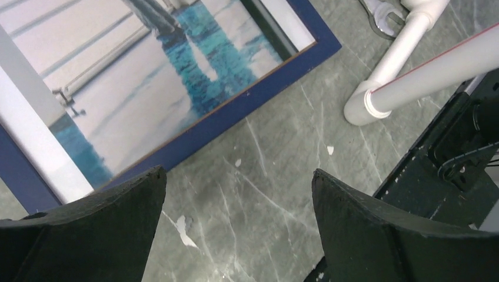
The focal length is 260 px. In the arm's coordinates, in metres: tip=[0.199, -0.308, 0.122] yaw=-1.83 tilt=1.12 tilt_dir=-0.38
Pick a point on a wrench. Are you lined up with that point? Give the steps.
Wrench: pixel (376, 17)
Going straight down, the gripper lands at: (215, 182)
Error right in the picture ≈ 0.194 m
Error up in the picture ≈ 0.214 m
Picture right, in the arm's axes = (cos(yaw), sin(yaw)) = (cos(-1.83), sin(-1.83)) = (-0.256, -0.967)
Picture up, in the arm's axes = (-sin(yaw), cos(yaw)) = (0.967, -0.256)
Move = error right · picture right + error up · picture up = 0.194 · (-0.256, -0.967) + 0.214 · (0.967, -0.256) = (0.157, -0.242) m
Target = tip + move = (0.199, -0.308) + (0.157, -0.242) = (0.356, -0.550) m
Distance to move = √(0.157² + (-0.242)²) = 0.288 m
Lined up (within 0.02 m)? 0.288 ≥ 0.02, so no
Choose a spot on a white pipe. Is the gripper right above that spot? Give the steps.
White pipe: pixel (470, 60)
Going straight down, the gripper lands at: (215, 182)
Error right in the picture ≈ 0.140 m
Error up in the picture ≈ 0.073 m
Picture right, in the arm's axes = (cos(yaw), sin(yaw)) = (cos(-1.83), sin(-1.83)) = (-0.256, -0.967)
Picture up, in the arm's axes = (-sin(yaw), cos(yaw)) = (0.967, -0.256)
Move = error right · picture right + error up · picture up = 0.140 · (-0.256, -0.967) + 0.073 · (0.967, -0.256) = (0.035, -0.154) m
Target = tip + move = (0.199, -0.308) + (0.035, -0.154) = (0.234, -0.462) m
Distance to move = √(0.035² + (-0.154)²) = 0.158 m
Lined up (within 0.02 m)? 0.158 ≥ 0.02, so no
